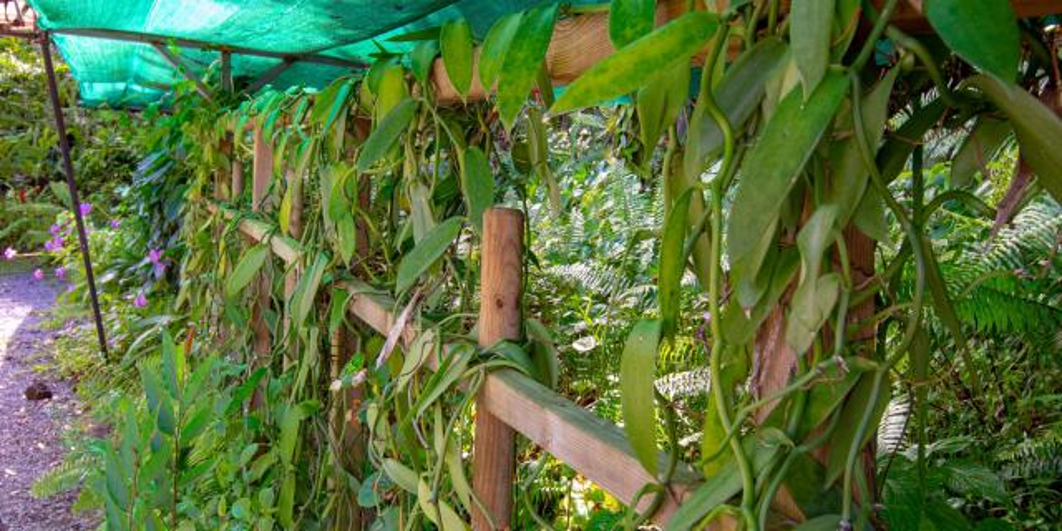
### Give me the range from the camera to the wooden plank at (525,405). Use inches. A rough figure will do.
134

